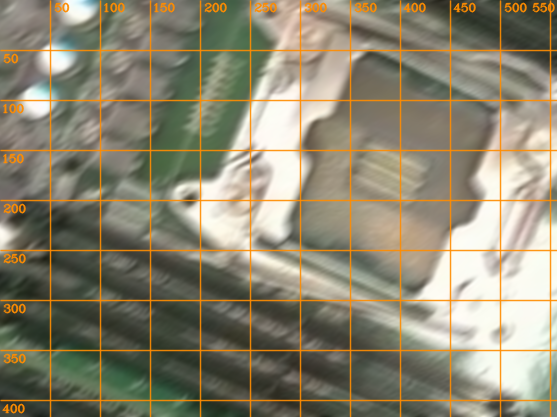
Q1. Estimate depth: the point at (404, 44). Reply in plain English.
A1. It's roughly 8.8 inches from the lens.

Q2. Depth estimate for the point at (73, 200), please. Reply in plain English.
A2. The camera is 8.8 inches from the point at (73, 200).

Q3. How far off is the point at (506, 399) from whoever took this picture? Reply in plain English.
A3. Looks like 8.7 inches.

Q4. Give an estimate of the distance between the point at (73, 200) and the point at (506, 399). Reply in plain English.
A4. Around 5.1 inches.

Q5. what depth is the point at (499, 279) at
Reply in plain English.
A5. Close to 8.7 inches.

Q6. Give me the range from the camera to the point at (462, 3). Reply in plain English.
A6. Depth: 8.8 inches.

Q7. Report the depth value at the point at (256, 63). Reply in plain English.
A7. Approximately 8.9 inches.

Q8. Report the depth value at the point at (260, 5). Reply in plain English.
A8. I'd say 8.9 inches.

